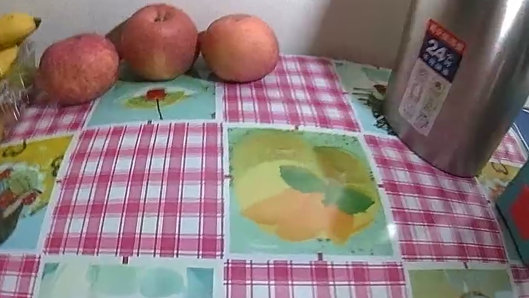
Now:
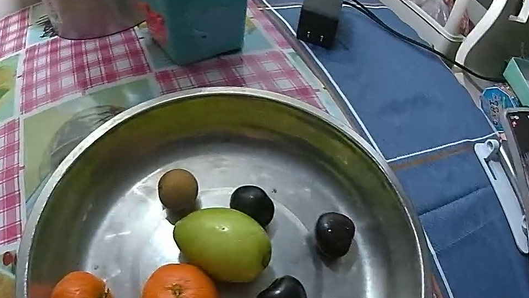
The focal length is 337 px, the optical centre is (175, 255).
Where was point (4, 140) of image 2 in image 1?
[388, 293]
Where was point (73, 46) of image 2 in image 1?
[428, 172]
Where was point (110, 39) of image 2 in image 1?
[461, 184]
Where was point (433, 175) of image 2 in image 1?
out of view
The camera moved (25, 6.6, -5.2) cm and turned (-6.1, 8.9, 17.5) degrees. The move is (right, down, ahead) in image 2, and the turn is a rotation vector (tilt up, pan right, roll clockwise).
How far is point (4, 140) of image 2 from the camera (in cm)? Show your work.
Match in image 1: (388, 293)
Lens distortion: too large to triangulate
Depth ≈ 25.1 cm
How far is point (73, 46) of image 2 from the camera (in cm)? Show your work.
Match in image 1: (428, 172)
Lens distortion: too large to triangulate
Depth ≈ 28.9 cm
